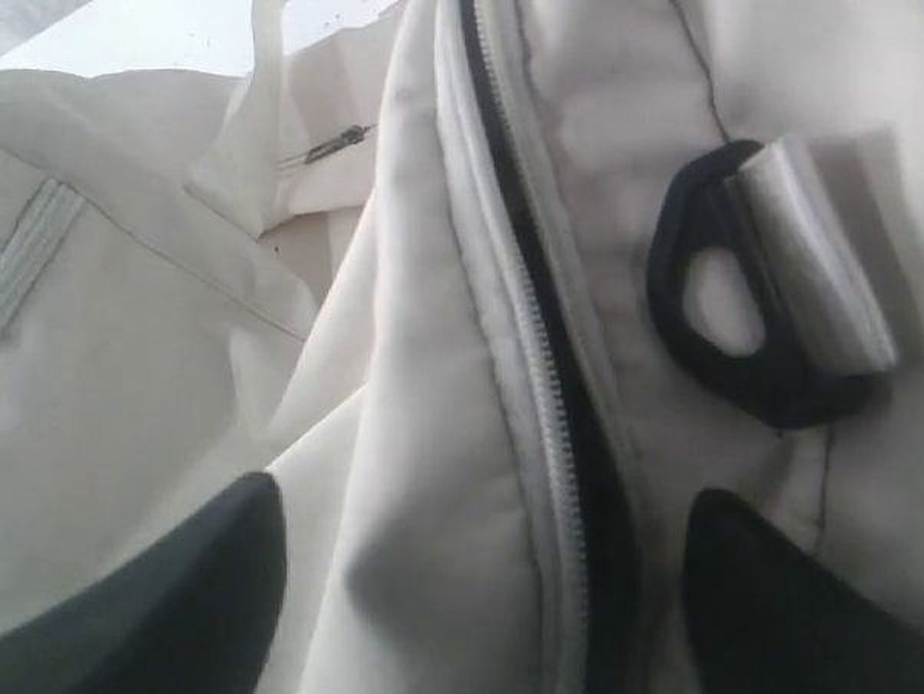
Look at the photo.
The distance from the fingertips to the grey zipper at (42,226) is 24.1 centimeters.
